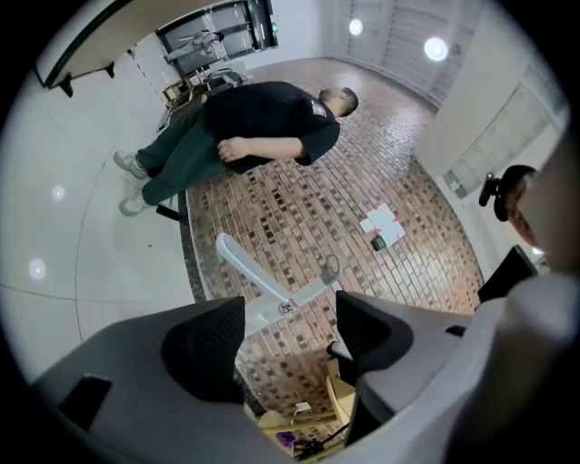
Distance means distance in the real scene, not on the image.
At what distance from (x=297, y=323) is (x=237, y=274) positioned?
50.8cm

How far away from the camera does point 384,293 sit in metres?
0.76

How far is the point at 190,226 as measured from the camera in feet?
3.35

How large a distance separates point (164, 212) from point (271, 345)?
1267mm

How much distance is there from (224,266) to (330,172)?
1.11m

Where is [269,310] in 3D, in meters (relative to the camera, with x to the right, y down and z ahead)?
(-0.028, 0.108, 0.172)

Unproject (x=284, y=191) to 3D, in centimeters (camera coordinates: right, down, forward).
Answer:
(-4.7, -31.8, 104.6)

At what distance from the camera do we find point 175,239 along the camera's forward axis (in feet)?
3.04

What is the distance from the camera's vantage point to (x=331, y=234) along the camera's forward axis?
91.2cm

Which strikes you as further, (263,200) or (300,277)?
(263,200)

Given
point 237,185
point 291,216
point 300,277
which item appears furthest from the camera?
point 237,185

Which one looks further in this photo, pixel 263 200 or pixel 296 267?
pixel 263 200

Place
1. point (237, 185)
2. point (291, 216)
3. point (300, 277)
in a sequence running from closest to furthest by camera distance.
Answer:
1. point (300, 277)
2. point (291, 216)
3. point (237, 185)

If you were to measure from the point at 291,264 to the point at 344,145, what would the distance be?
120.7cm

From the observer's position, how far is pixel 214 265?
920 millimetres

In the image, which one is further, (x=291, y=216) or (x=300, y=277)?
(x=291, y=216)

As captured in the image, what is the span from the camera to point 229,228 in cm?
99.5

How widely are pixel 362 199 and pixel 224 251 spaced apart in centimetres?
107.9

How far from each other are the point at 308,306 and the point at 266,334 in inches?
12.93

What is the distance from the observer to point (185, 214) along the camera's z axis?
106.5cm

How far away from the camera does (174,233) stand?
0.93 m

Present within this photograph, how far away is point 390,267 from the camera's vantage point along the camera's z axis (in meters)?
0.80

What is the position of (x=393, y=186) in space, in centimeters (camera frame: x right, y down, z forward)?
(87.6, -38.1, 96.8)
